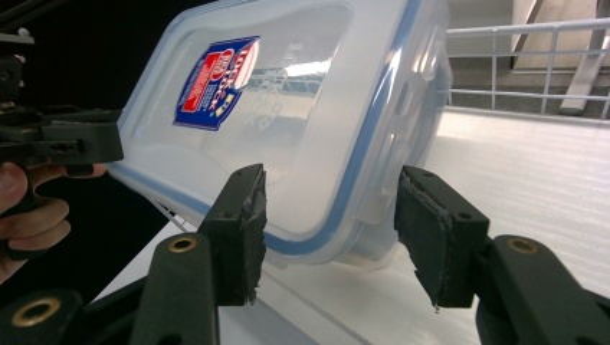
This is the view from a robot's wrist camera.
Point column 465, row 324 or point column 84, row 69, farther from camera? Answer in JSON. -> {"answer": "point column 84, row 69"}
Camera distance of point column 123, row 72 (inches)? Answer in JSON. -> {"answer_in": 40}
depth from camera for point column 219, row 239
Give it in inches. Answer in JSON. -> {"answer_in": 3}
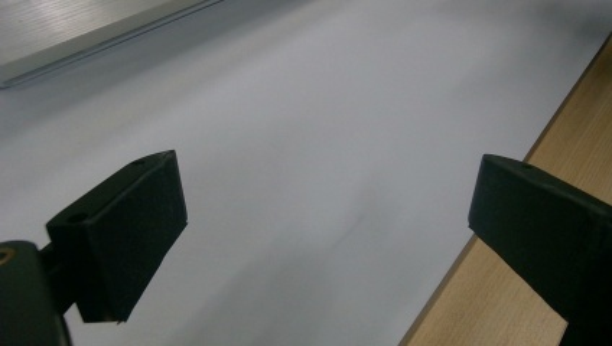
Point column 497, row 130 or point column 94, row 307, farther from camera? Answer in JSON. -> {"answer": "point column 497, row 130"}
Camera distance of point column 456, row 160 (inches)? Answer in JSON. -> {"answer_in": 7}
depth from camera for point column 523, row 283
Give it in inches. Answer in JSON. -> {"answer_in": 6}
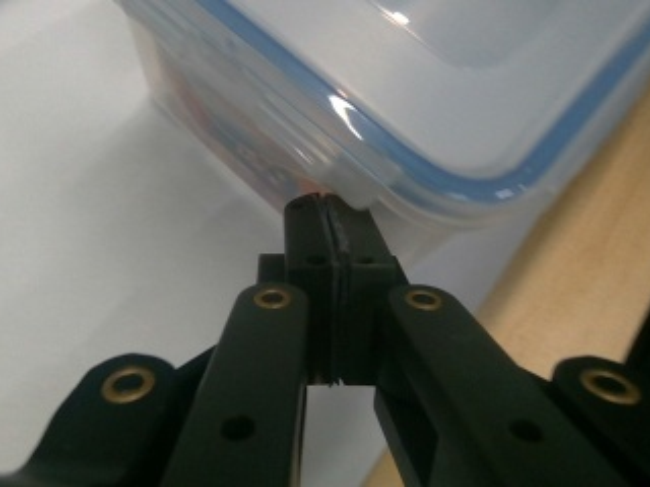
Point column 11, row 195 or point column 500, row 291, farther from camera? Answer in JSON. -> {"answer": "point column 500, row 291"}
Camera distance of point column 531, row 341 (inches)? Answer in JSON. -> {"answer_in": 6}
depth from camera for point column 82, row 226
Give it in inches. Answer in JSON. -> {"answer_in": 5}
